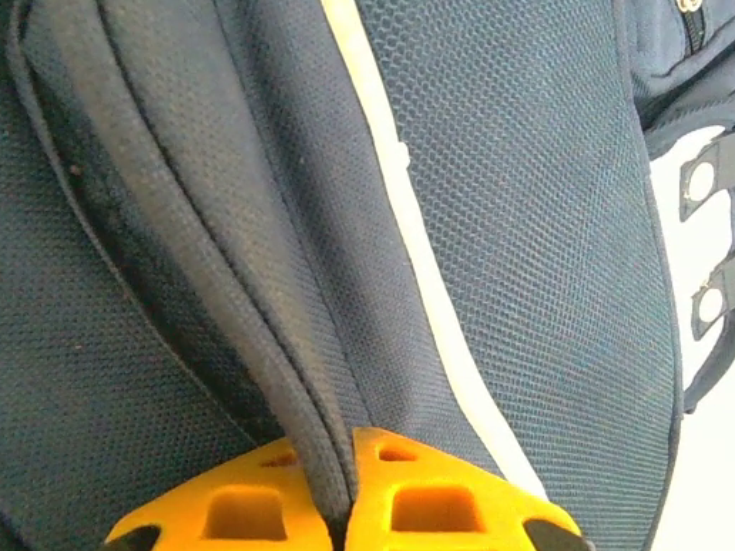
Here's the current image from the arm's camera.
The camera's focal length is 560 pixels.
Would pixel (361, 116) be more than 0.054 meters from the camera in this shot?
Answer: Yes
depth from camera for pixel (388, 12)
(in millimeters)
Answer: Close to 91 millimeters.
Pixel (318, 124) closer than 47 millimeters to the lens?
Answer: No
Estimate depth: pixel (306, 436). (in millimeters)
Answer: 68 millimeters from the camera.
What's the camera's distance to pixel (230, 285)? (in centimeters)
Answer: The depth is 6.2 centimeters.
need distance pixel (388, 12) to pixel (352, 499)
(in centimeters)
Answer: About 7.5 centimeters apart.
